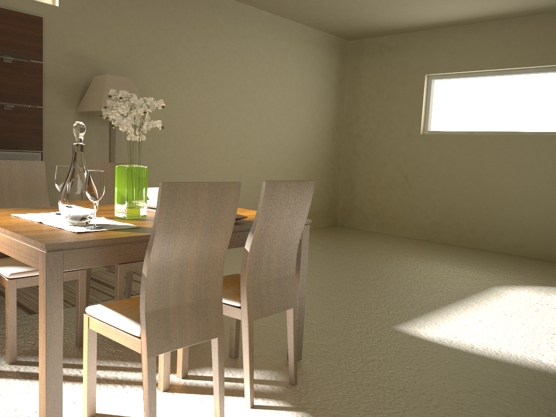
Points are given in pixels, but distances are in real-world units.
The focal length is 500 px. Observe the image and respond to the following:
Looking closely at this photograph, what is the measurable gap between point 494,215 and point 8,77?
577 centimetres

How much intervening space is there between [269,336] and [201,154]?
3.43m

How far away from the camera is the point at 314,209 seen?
783 centimetres

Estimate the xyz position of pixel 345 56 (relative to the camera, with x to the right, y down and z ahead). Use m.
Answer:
(1.07, -2.43, 7.97)

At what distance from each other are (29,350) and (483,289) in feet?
12.2

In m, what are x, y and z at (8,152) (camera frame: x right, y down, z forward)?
(-2.23, -0.46, 4.16)

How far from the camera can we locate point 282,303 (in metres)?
2.38

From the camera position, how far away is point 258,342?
3008 mm

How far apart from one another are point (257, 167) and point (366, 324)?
3.74 meters

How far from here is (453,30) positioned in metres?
6.84

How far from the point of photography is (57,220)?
2175 mm

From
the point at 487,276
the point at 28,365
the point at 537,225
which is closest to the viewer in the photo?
the point at 28,365

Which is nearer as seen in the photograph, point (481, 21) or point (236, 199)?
point (236, 199)

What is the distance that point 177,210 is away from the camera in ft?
5.70

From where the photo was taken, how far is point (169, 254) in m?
1.79

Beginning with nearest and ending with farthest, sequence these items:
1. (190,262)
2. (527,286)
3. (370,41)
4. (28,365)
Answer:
(190,262) < (28,365) < (527,286) < (370,41)

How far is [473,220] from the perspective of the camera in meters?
6.76

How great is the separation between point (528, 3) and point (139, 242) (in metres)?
5.65

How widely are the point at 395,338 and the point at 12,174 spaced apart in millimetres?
2522

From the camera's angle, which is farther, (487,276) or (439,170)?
(439,170)

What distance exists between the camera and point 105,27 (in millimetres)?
5045

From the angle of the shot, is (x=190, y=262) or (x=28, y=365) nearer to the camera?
(x=190, y=262)

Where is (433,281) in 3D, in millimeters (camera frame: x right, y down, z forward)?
(1493, 700, 4803)
